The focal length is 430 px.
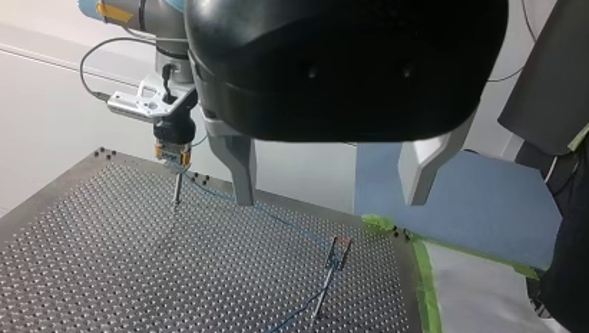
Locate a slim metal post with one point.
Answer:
(178, 190)

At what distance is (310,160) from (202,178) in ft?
1.819

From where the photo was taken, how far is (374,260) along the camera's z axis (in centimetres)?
95.7

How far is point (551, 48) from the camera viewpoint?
1.451m

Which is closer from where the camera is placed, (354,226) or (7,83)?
(354,226)

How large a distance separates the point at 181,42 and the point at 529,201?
1175mm

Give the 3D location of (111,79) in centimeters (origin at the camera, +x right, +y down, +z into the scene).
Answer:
(-63.0, -29.8, 151.4)

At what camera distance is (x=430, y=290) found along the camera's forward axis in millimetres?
910

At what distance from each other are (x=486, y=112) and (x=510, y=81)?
13.6 cm

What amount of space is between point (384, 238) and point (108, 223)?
621mm

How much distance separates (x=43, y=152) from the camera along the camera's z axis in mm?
1659

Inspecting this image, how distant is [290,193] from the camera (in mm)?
1631

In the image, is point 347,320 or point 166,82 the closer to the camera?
point 166,82

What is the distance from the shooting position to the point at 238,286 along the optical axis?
0.776 m

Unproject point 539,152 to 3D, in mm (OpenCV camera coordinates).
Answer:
(882, -49, 1573)

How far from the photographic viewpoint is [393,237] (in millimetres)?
1069

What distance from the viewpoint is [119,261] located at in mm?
758
